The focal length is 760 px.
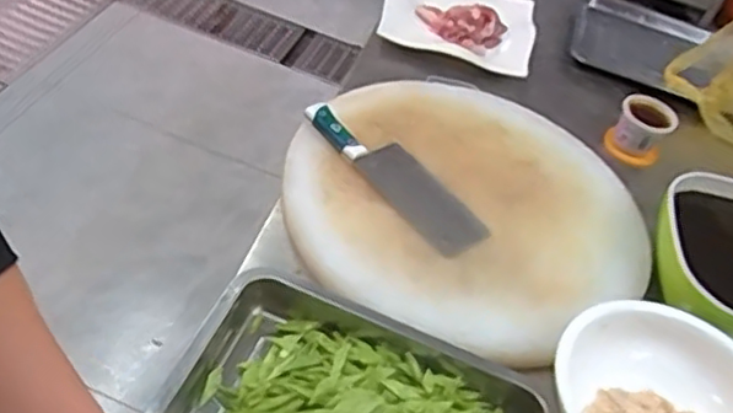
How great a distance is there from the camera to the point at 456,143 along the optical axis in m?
1.05

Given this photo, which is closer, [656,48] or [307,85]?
[656,48]

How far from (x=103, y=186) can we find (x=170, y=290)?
41.4 centimetres

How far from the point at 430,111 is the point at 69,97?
57.99 inches

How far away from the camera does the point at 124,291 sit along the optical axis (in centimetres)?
183.8

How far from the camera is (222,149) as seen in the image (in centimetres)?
224.9

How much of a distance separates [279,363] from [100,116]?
166.3 cm

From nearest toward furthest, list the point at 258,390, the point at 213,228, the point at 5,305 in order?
1. the point at 5,305
2. the point at 258,390
3. the point at 213,228

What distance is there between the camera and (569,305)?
87.2 cm

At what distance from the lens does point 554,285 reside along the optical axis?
89.0 centimetres

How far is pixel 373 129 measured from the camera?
1.04 m

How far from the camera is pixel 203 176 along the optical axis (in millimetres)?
2184

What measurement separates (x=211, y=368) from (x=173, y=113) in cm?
166.9

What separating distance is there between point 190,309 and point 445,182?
1031 millimetres

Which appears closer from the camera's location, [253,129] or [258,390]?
[258,390]

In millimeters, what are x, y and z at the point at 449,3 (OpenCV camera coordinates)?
(138, -338, 1307)

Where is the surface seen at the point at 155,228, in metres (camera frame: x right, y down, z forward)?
(-0.570, 0.058, 2.028)

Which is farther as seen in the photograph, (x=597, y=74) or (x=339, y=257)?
(x=597, y=74)

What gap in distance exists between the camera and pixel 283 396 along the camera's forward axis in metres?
0.72

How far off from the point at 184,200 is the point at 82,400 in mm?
1707

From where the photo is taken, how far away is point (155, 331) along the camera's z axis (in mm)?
1745

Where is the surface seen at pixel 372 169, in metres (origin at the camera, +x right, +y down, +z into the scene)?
(0.007, -0.046, 0.956)

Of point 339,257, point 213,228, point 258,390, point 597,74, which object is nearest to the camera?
point 258,390
